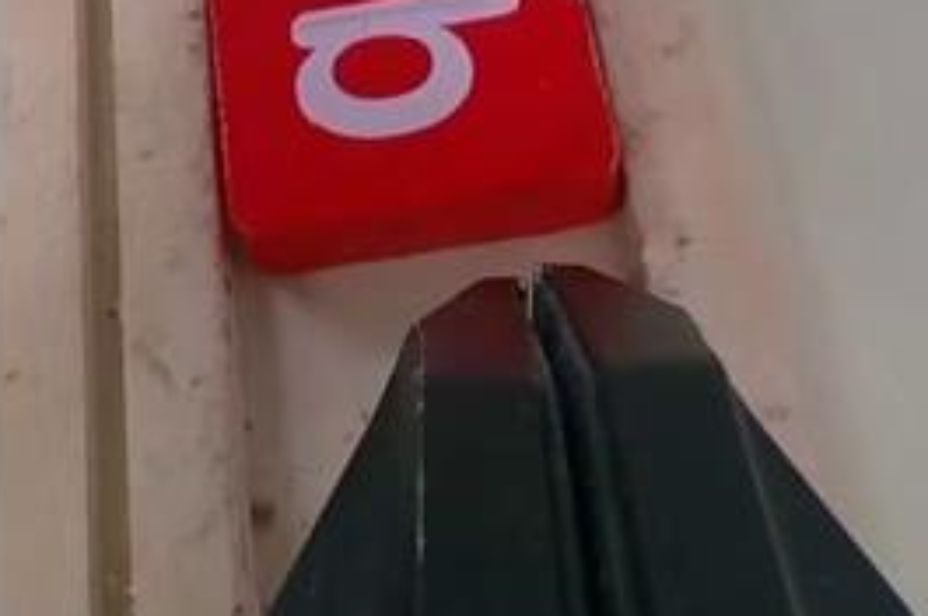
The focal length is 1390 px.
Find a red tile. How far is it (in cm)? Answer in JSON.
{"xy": [400, 33], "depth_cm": 10.9}
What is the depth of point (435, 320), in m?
0.087
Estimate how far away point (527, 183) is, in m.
0.104
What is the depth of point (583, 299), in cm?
8.9
